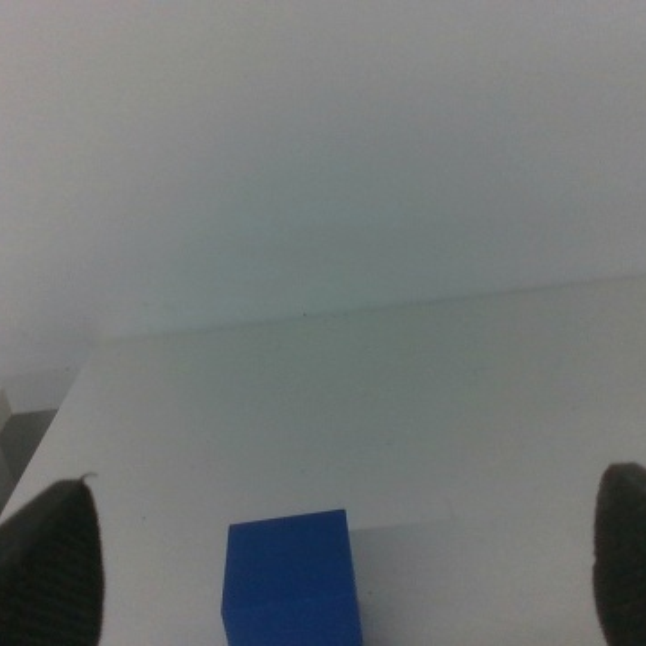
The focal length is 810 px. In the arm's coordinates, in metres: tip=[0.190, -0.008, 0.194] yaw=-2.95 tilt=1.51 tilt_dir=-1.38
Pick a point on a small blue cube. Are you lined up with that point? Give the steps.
Small blue cube: pixel (288, 591)
Spot straight below the gripper: below the image
Offset right in the image: about -0.033 m
Offset up in the image: about 0.140 m
Image right, in the arm's axes = (cos(yaw), sin(yaw)) = (cos(-2.95), sin(-2.95)) = (-0.982, -0.190)
Image up, in the arm's axes = (-sin(yaw), cos(yaw)) = (0.190, -0.982)
Move = offset right * image right + offset up * image up = -0.033 * (-0.982, -0.190) + 0.140 * (0.190, -0.982) = (0.059, -0.131) m
Goal = tip + move = (0.190, -0.008) + (0.059, -0.131) = (0.249, -0.139) m
Length of the move = sqrt(0.059^2 + (-0.131)^2) = 0.144 m
Lined up (within 0.02 m)? 0.144 >= 0.02, so no
